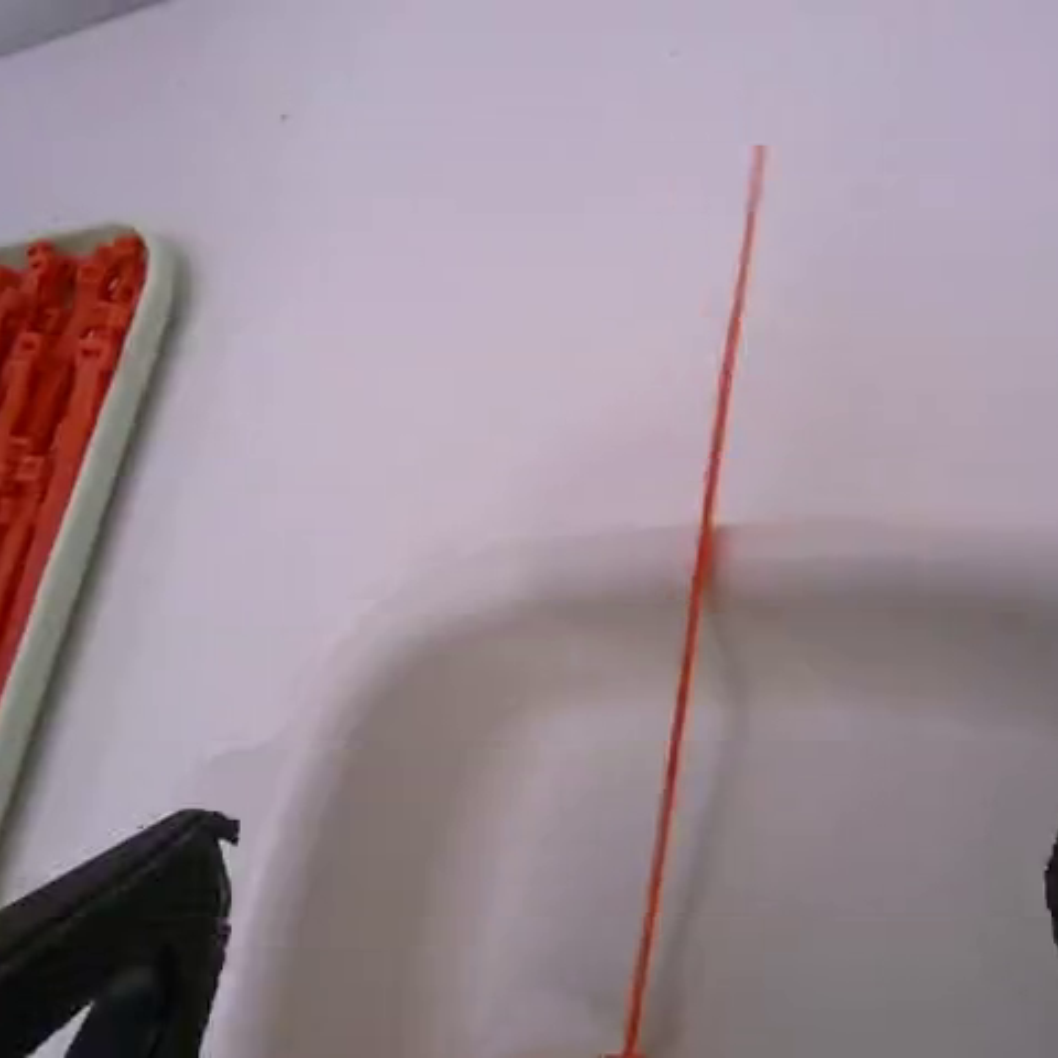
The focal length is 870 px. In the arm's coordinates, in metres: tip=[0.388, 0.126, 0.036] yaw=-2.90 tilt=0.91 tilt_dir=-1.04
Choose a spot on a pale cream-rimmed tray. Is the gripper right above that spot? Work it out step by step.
Pale cream-rimmed tray: at (60, 565)
Going straight down, the gripper lands at: (784, 873)
Offset right in the picture ≈ -0.196 m
Offset up in the picture ≈ 0.084 m
Picture right, in the arm's axes = (cos(yaw), sin(yaw)) = (cos(-2.90), sin(-2.90)) = (-0.971, -0.239)
Picture up, in the arm's axes = (-sin(yaw), cos(yaw)) = (0.239, -0.971)
Move = offset right × picture right + offset up × picture up = -0.196 × (-0.971, -0.239) + 0.084 × (0.239, -0.971) = (0.210, -0.035) m
New position = tip + move = (0.388, 0.126) + (0.210, -0.035) = (0.598, 0.091) m
Length of the move = √(0.210² + (-0.035)²) = 0.213 m
Lined up (within 0.02 m)? 0.213 ≥ 0.02, so no
